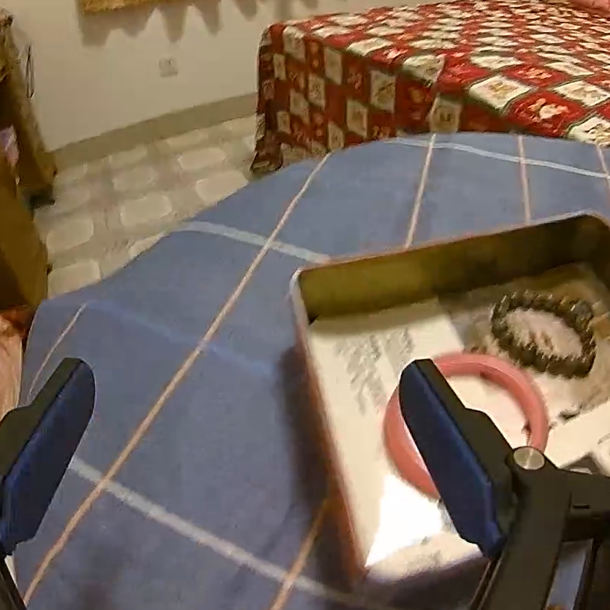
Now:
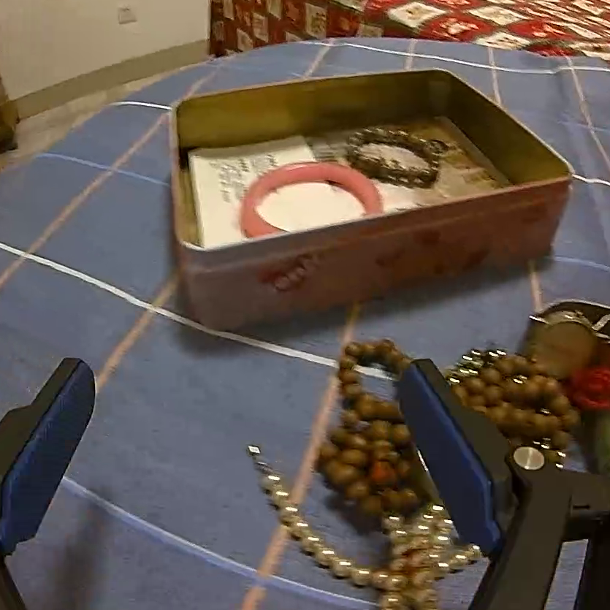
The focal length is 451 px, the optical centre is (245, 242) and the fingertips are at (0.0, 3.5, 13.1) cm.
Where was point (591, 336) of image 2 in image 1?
out of view
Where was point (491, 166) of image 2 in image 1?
out of view
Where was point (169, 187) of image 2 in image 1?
[284, 378]
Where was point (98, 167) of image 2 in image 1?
[185, 343]
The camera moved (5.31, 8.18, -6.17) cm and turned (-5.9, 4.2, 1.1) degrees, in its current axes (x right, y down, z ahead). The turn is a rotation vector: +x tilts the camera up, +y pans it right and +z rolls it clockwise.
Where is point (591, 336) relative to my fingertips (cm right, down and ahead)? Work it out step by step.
In image 1: out of view, so can't triangulate
Depth ≈ 14.1 cm
Right of the camera ≈ 14.2 cm
Down from the camera ≈ 3.8 cm
Offset = (right, down, depth) - fingertips = (14.2, 3.8, 14.1) - (0.0, 3.5, 13.1) = (14.2, 0.3, 1.0) cm
Between the fingers? no
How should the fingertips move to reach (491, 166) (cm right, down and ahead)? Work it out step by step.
In image 1: out of view, so can't triangulate
Depth ≈ 26.4 cm
Right of the camera ≈ 16.3 cm
Down from the camera ≈ -5.0 cm
Offset = (right, down, depth) - fingertips = (16.3, -5.0, 26.4) - (0.0, 3.5, 13.1) = (16.3, -8.5, 13.3) cm
Between the fingers? no
